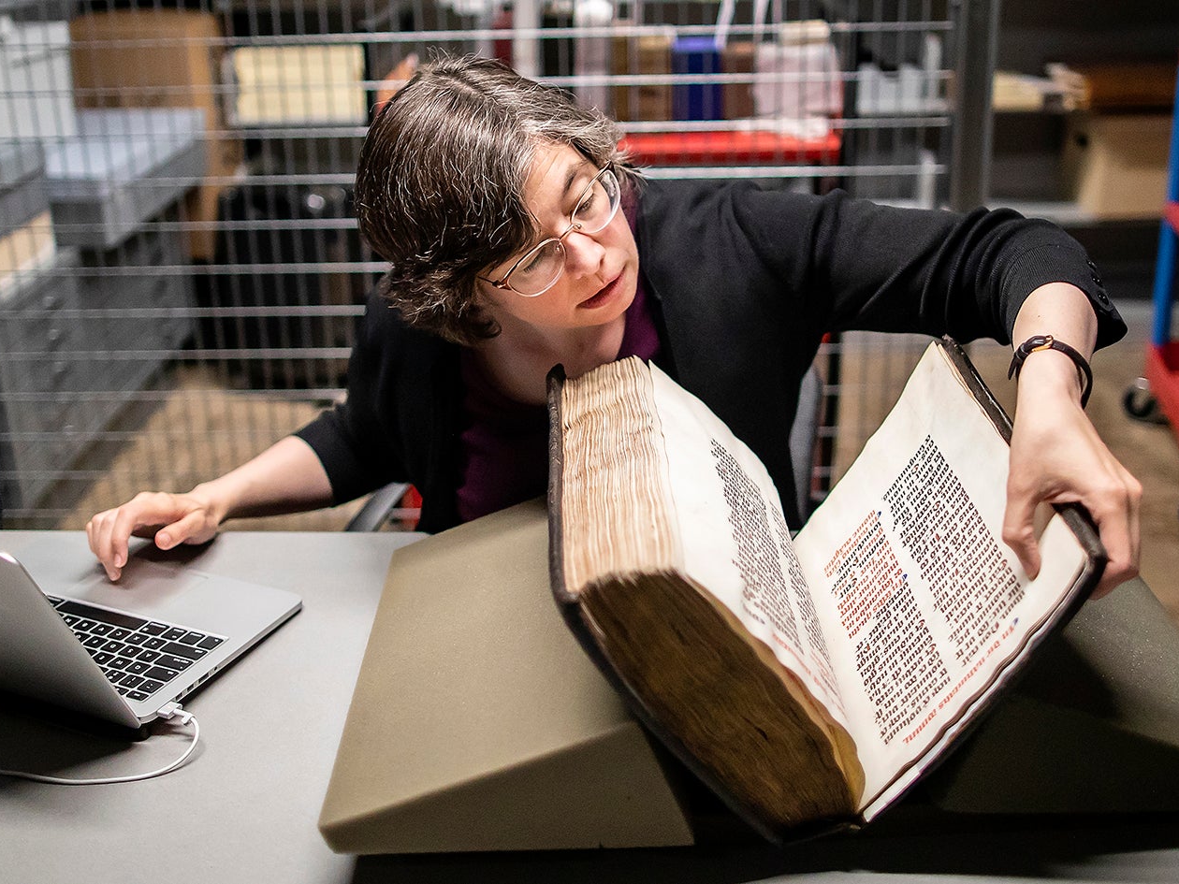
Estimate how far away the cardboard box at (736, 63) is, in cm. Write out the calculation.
Opposite edges: (738, 41), (738, 119)
Physical span ~ 14.3 cm
Span in the image = 119 - 41 = 78 px
Focal length ~ 1260 px
Distance = focal length * physical span / span in the image = 1260 * 14.3 / 78 = 231.0 cm
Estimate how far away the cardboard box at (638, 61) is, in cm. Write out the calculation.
Opposite edges: (651, 28), (651, 120)
Physical span ~ 17.3 cm
Span in the image = 120 - 28 = 92 px
Distance = focal length * physical span / span in the image = 1260 * 17.3 / 92 = 236.9 cm
